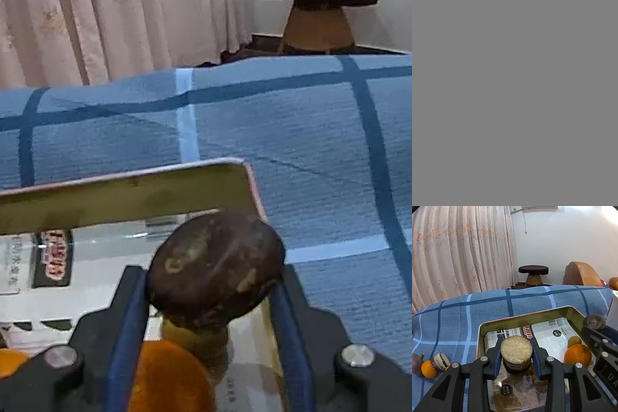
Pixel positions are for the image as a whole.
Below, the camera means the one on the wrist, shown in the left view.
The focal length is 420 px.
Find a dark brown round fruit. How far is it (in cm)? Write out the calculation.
Pixel: (215, 269)
Endpoints: (166, 317), (263, 220)
Size in pixels = √((263 - 166)² + (317 - 220)²) = 137 px
True size ≈ 3.7 cm
Distance from the camera = focal length · true size / size in pixels = 420 · 3.7 / 137 = 11.3 cm
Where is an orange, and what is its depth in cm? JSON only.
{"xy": [164, 402], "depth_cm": 11.6}
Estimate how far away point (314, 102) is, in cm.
23.2
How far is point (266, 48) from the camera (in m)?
2.374
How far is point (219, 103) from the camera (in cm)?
24.3
